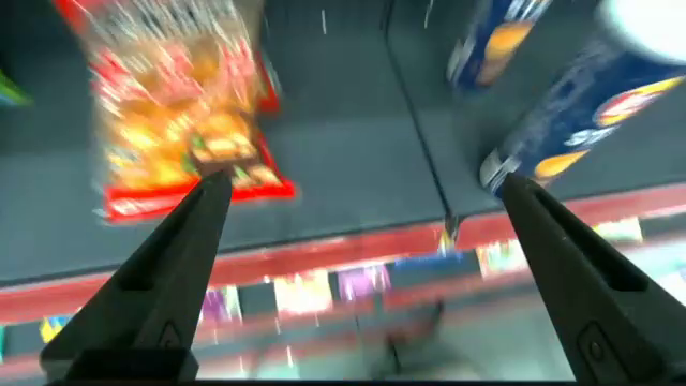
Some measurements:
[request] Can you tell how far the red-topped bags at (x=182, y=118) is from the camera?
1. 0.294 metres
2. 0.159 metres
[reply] 1
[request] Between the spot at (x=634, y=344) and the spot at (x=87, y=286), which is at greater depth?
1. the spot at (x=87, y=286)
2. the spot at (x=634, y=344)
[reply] 1
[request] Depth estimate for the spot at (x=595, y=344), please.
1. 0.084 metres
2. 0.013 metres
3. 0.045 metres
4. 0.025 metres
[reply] 1
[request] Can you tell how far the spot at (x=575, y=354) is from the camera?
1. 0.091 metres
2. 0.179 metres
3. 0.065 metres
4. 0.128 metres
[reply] 1
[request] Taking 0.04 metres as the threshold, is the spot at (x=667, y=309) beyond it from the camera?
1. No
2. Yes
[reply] 2
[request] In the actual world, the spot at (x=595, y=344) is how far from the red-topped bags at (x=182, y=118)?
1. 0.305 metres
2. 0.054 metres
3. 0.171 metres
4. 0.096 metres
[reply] 1
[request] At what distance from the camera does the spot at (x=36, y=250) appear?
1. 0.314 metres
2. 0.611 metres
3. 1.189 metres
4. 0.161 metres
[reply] 1
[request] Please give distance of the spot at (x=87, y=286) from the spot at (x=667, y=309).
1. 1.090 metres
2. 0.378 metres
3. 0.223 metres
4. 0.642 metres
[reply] 2
